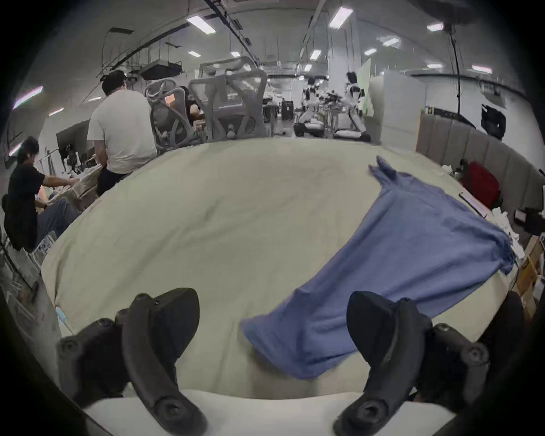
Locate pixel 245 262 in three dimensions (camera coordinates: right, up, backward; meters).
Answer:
(-0.036, -0.057, -0.200)

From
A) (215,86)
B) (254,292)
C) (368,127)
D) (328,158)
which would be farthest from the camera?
(368,127)

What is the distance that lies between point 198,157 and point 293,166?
469 mm

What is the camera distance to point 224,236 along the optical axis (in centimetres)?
24.1

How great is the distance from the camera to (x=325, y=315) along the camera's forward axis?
0.137 meters

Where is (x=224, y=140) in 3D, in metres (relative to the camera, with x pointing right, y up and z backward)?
(-0.334, 0.544, -1.011)

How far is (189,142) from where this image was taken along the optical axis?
1.357m

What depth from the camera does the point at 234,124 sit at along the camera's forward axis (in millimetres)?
964

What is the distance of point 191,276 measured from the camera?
0.181 metres

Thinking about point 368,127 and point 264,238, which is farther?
point 368,127

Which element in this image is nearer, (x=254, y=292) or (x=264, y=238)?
(x=254, y=292)

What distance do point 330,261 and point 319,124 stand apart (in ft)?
12.850

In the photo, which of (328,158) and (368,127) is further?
(368,127)

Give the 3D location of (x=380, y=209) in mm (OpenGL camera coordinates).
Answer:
(206, 17, -266)

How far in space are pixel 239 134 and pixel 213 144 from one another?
0.205 meters

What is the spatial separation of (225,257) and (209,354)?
124 millimetres

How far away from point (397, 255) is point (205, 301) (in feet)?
0.849

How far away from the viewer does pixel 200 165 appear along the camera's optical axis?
566mm

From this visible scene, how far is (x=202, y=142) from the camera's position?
1.470 m

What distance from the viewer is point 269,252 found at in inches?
8.43

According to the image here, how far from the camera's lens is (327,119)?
3377 mm

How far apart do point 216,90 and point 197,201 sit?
0.839 m

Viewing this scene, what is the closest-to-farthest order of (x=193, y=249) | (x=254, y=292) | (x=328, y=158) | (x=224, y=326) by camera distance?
(x=224, y=326), (x=254, y=292), (x=193, y=249), (x=328, y=158)
